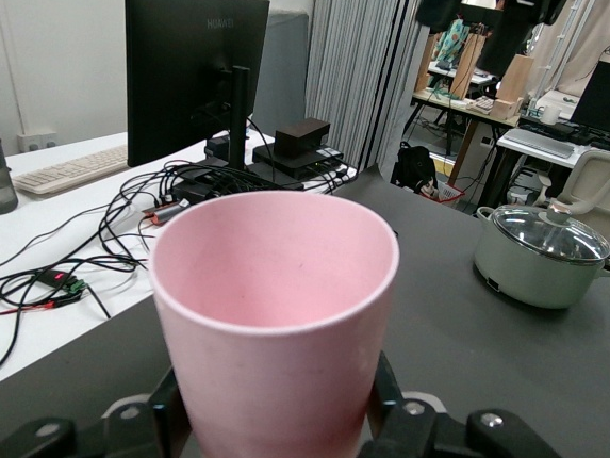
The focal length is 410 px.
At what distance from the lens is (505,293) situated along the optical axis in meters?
0.879

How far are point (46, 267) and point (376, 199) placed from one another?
833 mm

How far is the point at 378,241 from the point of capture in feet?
0.407

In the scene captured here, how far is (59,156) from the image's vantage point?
3.787 ft

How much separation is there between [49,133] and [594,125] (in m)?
2.881

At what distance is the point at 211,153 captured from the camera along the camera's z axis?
121.9 centimetres

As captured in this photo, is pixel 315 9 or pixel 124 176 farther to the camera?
pixel 315 9

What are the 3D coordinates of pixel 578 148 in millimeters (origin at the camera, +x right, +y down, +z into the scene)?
(1420, -417, 2107)

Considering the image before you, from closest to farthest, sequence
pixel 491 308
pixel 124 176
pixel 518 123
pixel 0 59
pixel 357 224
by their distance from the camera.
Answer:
1. pixel 357 224
2. pixel 491 308
3. pixel 124 176
4. pixel 0 59
5. pixel 518 123

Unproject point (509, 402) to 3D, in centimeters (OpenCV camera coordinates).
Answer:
(32.8, 27.8, 65.1)

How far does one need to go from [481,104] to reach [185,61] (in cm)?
211.2

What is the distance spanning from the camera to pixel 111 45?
2.259 m

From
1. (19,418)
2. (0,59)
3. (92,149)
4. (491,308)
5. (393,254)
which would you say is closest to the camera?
(393,254)

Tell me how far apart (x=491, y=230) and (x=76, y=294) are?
0.837m

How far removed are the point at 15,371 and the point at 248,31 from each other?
2.861ft

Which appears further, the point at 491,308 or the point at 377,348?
the point at 491,308

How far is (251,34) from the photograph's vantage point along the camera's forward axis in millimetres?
1053

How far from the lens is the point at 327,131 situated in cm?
139.3

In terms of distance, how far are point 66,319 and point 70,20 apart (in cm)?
197.6

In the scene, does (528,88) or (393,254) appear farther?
(528,88)

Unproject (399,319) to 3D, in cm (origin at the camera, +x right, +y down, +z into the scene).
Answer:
(18.0, 17.1, 78.1)

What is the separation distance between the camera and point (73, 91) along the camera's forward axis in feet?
7.191

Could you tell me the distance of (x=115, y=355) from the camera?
0.615 metres
